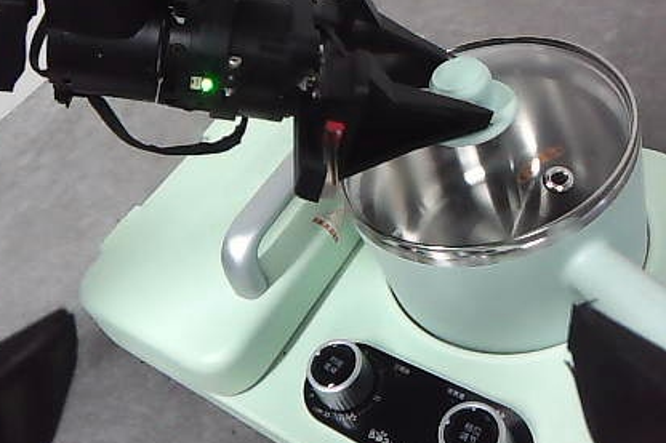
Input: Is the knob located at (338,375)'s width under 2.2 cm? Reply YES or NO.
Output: NO
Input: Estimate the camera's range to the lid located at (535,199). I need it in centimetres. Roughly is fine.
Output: Approx. 36 cm
